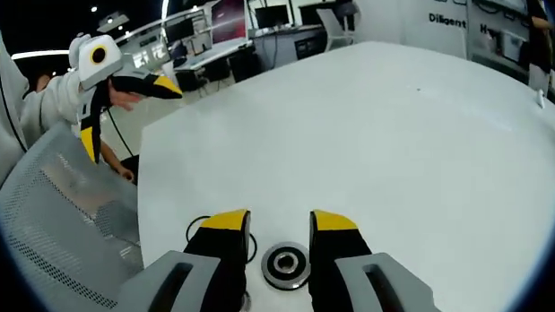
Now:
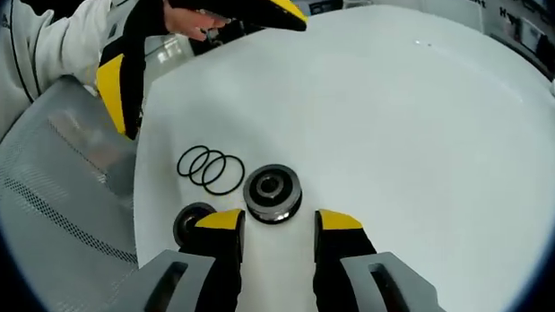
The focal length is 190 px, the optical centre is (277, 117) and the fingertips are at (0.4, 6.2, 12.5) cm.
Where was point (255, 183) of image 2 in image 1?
[273, 259]
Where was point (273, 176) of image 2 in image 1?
[288, 253]
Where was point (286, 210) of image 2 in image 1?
[301, 281]
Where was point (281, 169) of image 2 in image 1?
[295, 248]
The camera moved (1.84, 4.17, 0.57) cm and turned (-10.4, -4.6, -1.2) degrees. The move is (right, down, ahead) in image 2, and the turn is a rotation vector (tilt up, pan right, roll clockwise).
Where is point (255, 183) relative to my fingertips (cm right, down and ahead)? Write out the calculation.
Match in image 1: (273, 259)
Lens distortion: too large to triangulate
Depth by eye: about 13.1 cm
Right of the camera: about -1.6 cm
Down from the camera: about 4.8 cm
From the fingertips = (right, down, depth) - fingertips = (-1.6, 4.8, 13.1) - (0.4, 6.2, 12.5) = (-2.0, -1.4, 0.6) cm
Between the fingers? maybe
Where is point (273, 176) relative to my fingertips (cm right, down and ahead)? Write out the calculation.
Match in image 1: (288, 253)
Lens distortion: too large to triangulate
Depth by eye: about 13.1 cm
Right of the camera = (x - centre x) * depth / focal length = (273 - 277) * 13.1 / 190 = -0.3 cm
Down from the camera = (y - centre y) * depth / focal length = (176 - 117) * 13.1 / 190 = 4.1 cm
From the fingertips = (right, down, depth) - fingertips = (-0.3, 4.1, 13.1) - (0.4, 6.2, 12.5) = (-0.7, -2.1, 0.6) cm
Between the fingers? no
